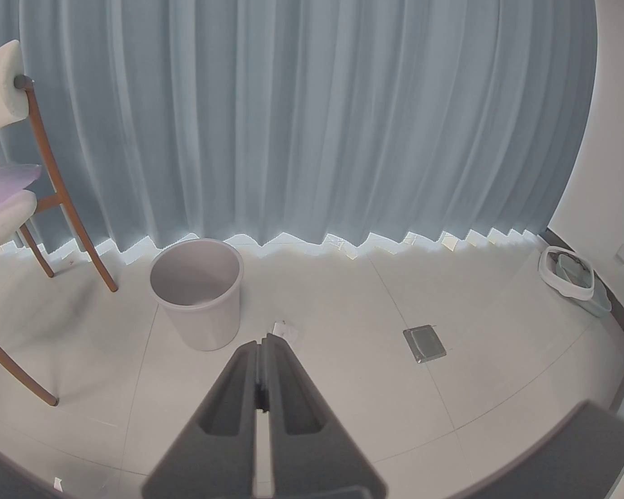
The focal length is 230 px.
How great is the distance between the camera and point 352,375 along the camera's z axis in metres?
0.553

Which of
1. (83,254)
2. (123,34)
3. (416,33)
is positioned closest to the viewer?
(123,34)

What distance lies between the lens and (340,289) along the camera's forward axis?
76.5 centimetres

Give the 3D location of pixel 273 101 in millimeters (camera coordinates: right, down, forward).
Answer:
(-92, -402, 557)

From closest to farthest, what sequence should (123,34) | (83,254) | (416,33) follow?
1. (123,34)
2. (416,33)
3. (83,254)

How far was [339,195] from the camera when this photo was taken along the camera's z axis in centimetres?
82.8

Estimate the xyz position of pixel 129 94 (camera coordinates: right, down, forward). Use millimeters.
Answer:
(-472, -410, 416)

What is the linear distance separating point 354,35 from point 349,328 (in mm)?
801

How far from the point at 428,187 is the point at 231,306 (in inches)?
32.18

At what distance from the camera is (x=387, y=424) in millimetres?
471

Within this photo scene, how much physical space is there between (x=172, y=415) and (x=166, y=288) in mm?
296

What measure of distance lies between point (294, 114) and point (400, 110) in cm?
33.4

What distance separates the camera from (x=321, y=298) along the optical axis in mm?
729

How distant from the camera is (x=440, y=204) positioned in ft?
3.016

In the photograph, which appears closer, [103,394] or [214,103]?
[103,394]

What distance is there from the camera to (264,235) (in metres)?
0.826

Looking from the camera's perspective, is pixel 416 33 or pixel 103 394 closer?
pixel 103 394

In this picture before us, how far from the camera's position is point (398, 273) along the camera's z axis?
858 mm

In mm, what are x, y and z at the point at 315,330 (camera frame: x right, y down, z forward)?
(13, 222, 639)

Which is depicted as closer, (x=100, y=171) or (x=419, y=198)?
(x=100, y=171)

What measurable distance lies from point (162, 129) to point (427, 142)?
871 mm

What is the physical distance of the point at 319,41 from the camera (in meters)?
0.492

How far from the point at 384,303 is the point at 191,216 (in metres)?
0.715
